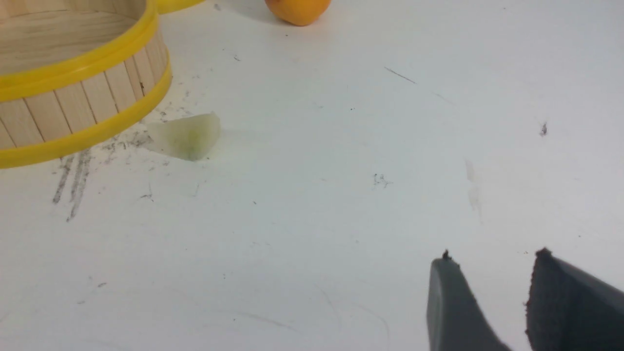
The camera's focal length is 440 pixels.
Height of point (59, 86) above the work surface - 2 inches
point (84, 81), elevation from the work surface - 2 inches
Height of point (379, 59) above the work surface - 0 inches
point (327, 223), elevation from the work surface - 0 inches
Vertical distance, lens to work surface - 8 inches
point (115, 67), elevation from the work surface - 2 inches
